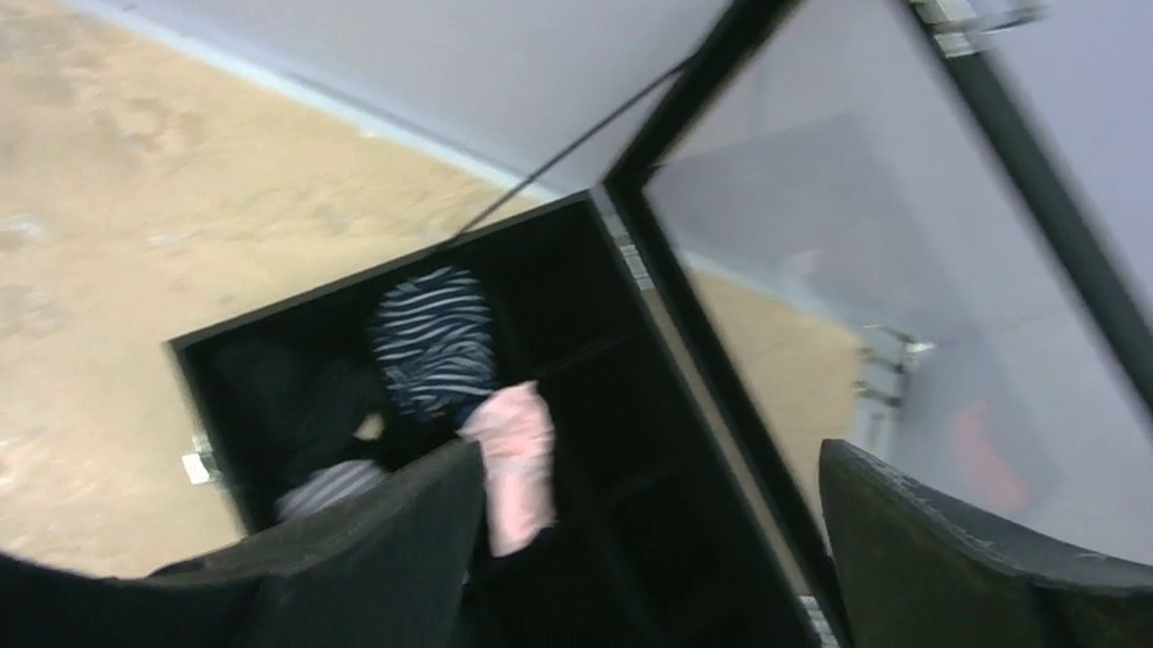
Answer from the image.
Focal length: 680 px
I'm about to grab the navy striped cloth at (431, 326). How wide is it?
6.3 centimetres.
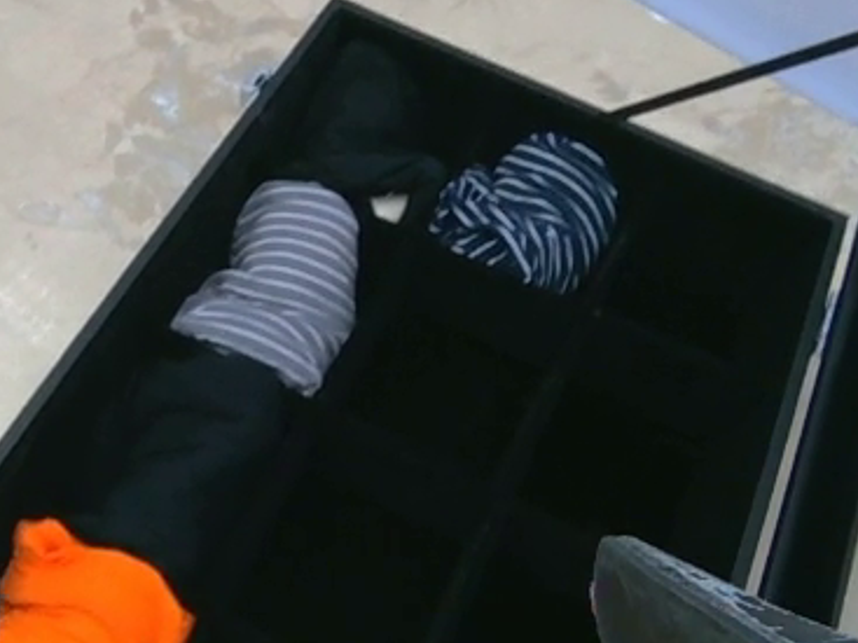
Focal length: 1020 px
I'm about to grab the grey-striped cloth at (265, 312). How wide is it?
5.7 centimetres.
